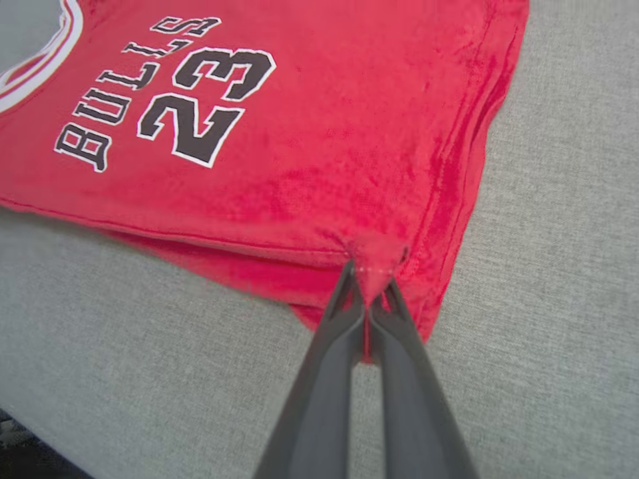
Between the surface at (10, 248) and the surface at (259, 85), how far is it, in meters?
0.204 meters
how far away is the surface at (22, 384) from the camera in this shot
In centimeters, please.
20.3 centimeters
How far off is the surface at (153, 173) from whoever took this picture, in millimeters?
213 millimeters
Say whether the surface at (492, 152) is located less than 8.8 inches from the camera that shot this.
Yes
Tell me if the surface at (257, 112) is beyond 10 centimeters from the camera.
Yes
